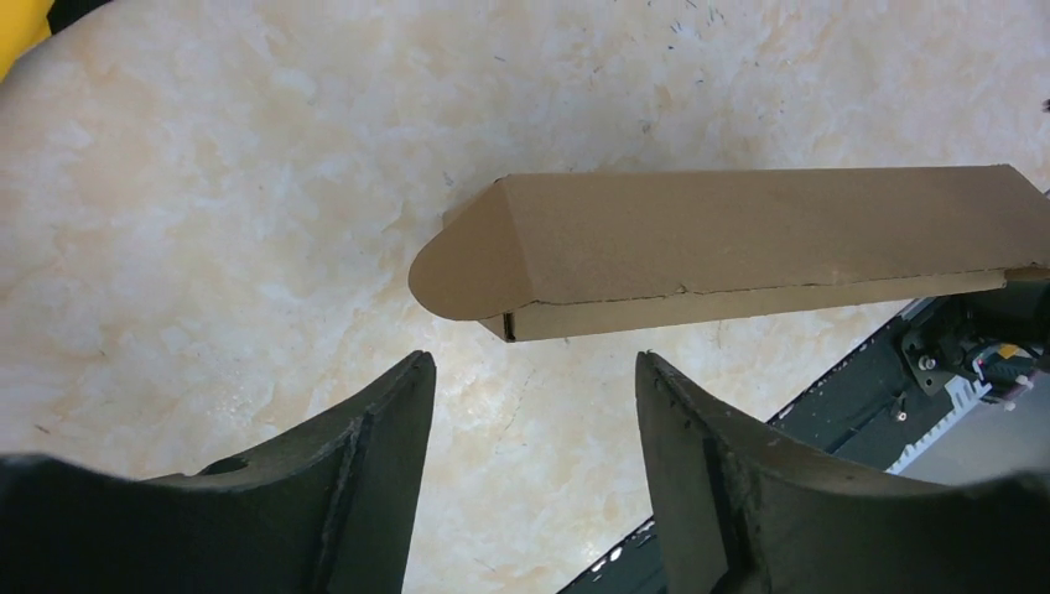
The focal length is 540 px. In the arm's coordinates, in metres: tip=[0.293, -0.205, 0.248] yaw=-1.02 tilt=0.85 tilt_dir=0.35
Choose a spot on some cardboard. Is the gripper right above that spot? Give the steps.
Cardboard: pixel (577, 254)
Where the gripper would land: (460, 310)
Gap right in the picture ≈ 0.020 m
Gap up in the picture ≈ 0.032 m
Picture right, in the arm's axes = (cos(yaw), sin(yaw)) = (cos(-1.02), sin(-1.02)) = (0.523, -0.852)
Picture up, in the arm's axes = (-sin(yaw), cos(yaw)) = (0.852, 0.523)
Move = gap right * picture right + gap up * picture up = 0.020 * (0.523, -0.852) + 0.032 * (0.852, 0.523) = (0.038, 0.000) m
Goal = tip + move = (0.293, -0.205) + (0.038, 0.000) = (0.331, -0.205) m
Length of the move = sqrt(0.038^2 + 0.000^2) = 0.038 m
Lined up (within 0.02 m)? 0.038 >= 0.02, so no
